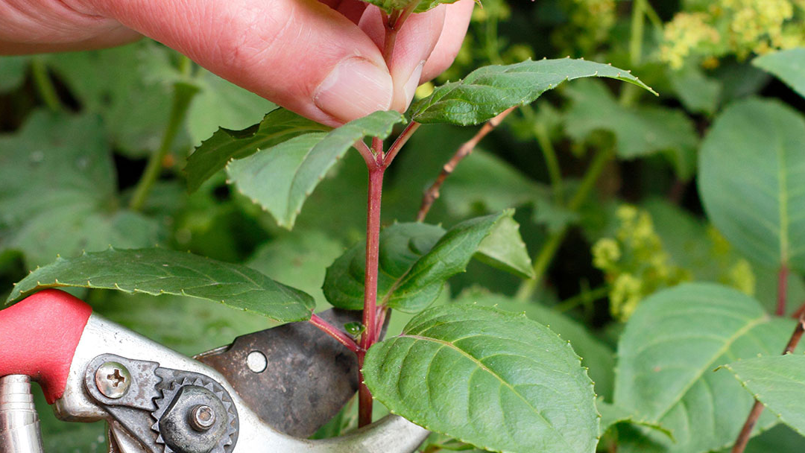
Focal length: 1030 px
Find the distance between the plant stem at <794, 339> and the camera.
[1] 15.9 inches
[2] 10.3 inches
2
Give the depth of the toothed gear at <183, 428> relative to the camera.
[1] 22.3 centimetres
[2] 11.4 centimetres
1
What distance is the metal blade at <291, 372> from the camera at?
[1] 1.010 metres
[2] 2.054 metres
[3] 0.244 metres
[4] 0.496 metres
3
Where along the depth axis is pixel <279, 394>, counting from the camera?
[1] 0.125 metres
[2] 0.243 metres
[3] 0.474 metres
2
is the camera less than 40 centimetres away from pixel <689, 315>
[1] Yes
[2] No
1
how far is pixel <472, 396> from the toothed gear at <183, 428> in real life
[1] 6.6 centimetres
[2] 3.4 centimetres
1
